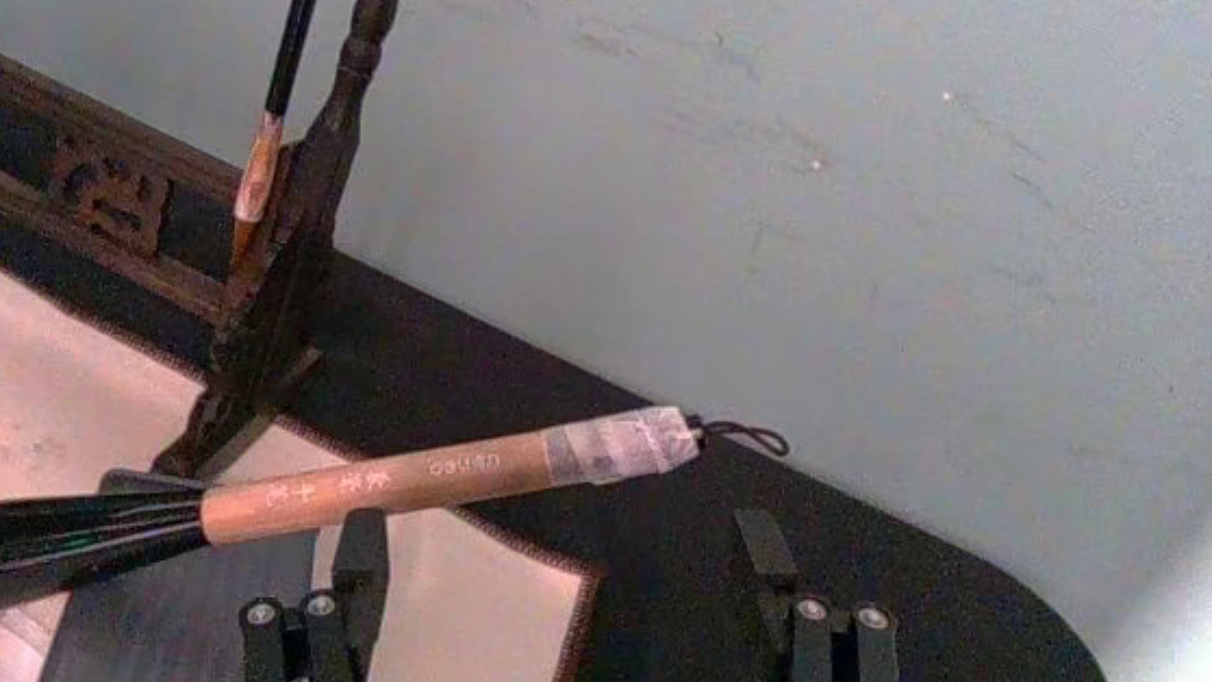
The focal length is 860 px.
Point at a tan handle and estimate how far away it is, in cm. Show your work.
Position in the image: (648, 439)
Edge pixels: (203, 523), (693, 433)
Size in pixels = sqrt((693 - 203)^2 + (523 - 433)^2) = 498 px
Actual size ≈ 11.3 cm
Depth = focal length * actual size / size in pixels = 860 * 11.3 / 498 = 19.5 cm
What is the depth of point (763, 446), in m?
0.46
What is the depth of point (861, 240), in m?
0.42
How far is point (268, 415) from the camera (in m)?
0.34
